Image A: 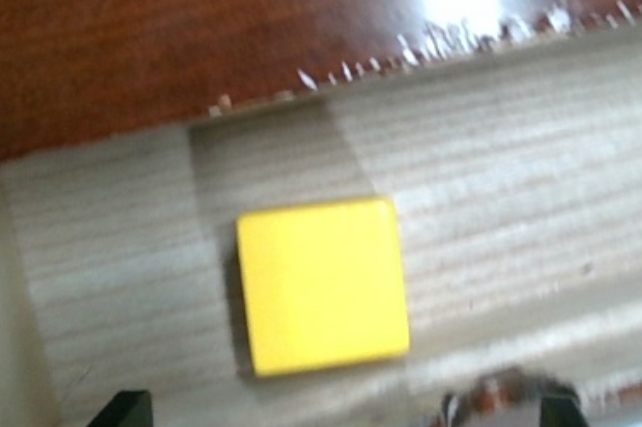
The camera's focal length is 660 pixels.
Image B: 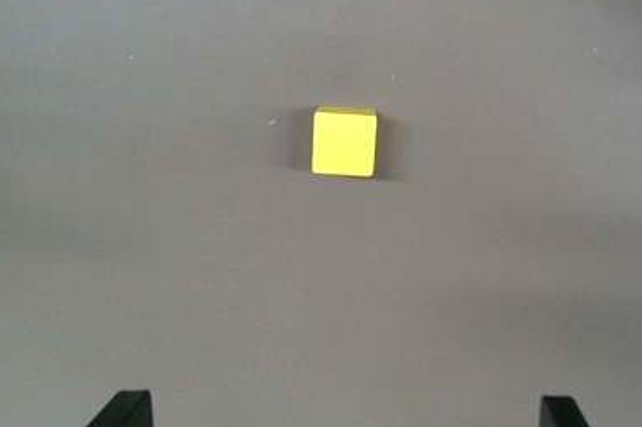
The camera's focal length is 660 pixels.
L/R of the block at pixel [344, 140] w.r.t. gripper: left
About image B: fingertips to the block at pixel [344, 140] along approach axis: 371 mm
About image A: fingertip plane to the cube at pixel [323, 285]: 41 mm
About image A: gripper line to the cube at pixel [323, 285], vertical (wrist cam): 21 mm up
